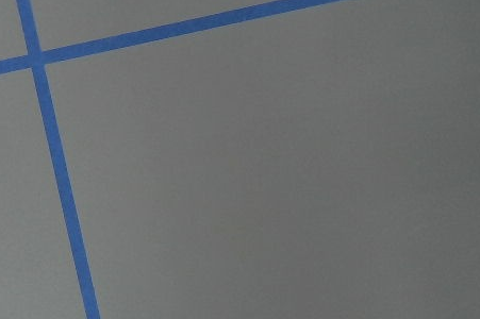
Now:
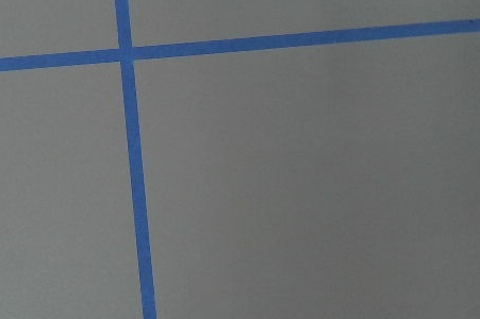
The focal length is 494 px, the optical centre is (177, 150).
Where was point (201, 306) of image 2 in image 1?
[143, 300]
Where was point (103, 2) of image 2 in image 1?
[6, 10]
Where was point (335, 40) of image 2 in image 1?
[245, 18]
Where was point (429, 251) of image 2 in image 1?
[366, 219]
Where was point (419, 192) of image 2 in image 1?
[349, 161]
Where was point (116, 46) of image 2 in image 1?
[25, 52]
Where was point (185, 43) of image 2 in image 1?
[94, 40]
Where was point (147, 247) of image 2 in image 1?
[82, 248]
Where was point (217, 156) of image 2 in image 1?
[140, 150]
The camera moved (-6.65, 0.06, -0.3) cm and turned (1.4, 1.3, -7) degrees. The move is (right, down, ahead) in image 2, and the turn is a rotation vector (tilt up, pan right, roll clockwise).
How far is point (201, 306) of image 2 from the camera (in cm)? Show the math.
Match in image 1: (143, 300)
Lens distortion: small
Corrected for the turn = (143, 300) rotated by (-1.4, -1.3, 7) degrees = (112, 308)
Parallax in x = 112 - 201 = -89 px
Pixels from centre = 112 - 177 = -65 px
Depth = (focal length * move right - pixels from centre * move ahead) / parallax = (494 * (-6.65) - (-65) * (-0.3)) / (-89) = (-3285.1 - 19.5) / (-89) = -3304.6 / (-89) = 37.1 cm
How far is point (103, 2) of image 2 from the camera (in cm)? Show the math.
Match in image 1: (6, 10)
Lens distortion: small
Corrected for the turn = (6, 10) rotated by (-1.4, -1.3, 7) degrees = (12, 1)
Parallax in x = 12 - 103 = -91 px
Pixels from centre = 12 - 177 = -165 px
Depth = (focal length * move right - pixels from centre * move ahead) / parallax = (494 * (-6.65) - (-165) * (-0.3)) / (-91) = (-3285.1 - 49.5) / (-91) = -3334.6 / (-91) = 36.6 cm
